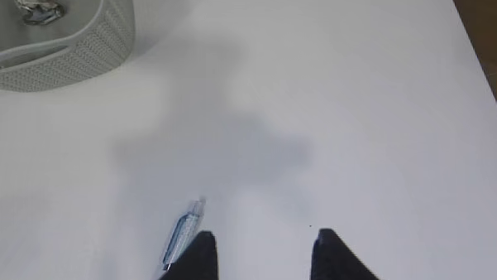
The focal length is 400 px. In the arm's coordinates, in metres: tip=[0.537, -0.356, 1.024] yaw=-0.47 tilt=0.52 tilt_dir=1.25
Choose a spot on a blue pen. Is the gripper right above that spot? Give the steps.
Blue pen: pixel (184, 232)
Spot straight below the gripper: (281, 208)
Error right in the image ≈ -0.084 m
Error up in the image ≈ -0.019 m
Image right, in the arm's axes = (cos(yaw), sin(yaw)) = (cos(-0.47), sin(-0.47)) = (0.892, -0.453)
Image up, in the arm's axes = (-sin(yaw), cos(yaw)) = (0.453, 0.892)
Move = error right * image right + error up * image up = -0.084 * (0.892, -0.453) + (-0.019) * (0.453, 0.892) = (-0.084, 0.021) m
Goal = tip + move = (0.537, -0.356) + (-0.084, 0.021) = (0.453, -0.335) m
Distance to move = sqrt((-0.084)^2 + 0.021^2) = 0.087 m
Lined up (within 0.02 m)? 0.087 >= 0.02, so no
